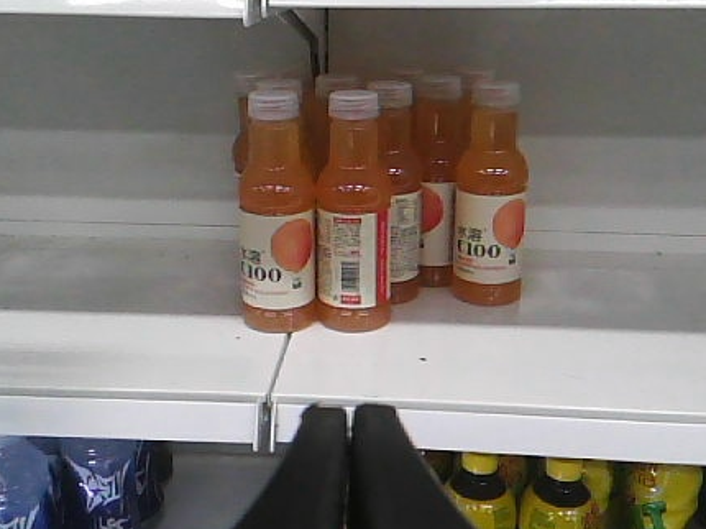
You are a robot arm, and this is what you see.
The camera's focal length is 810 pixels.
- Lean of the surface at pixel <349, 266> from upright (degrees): 2
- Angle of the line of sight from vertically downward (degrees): 68
